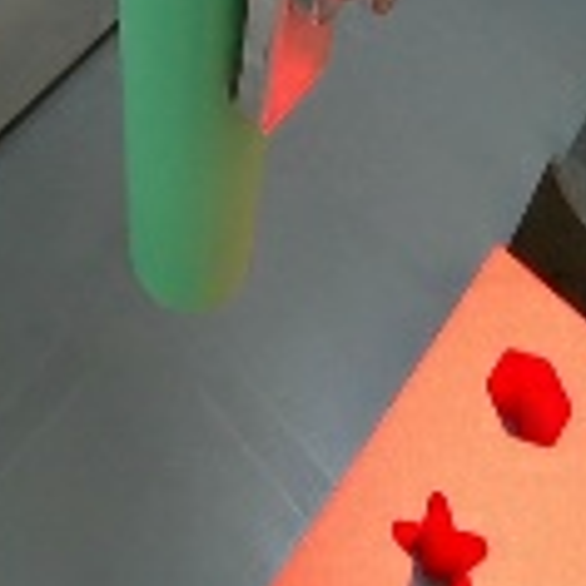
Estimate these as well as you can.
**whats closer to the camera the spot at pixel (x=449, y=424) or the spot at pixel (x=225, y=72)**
Going with the spot at pixel (x=225, y=72).

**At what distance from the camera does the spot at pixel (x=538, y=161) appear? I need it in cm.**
48.4 cm from the camera.

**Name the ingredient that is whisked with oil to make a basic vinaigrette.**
Vinegar

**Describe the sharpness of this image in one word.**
Blurry

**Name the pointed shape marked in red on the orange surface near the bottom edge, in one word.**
Star

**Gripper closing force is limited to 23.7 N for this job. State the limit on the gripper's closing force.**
23.7 N

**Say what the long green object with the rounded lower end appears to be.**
It appears to be a smooth cylindrical peg.

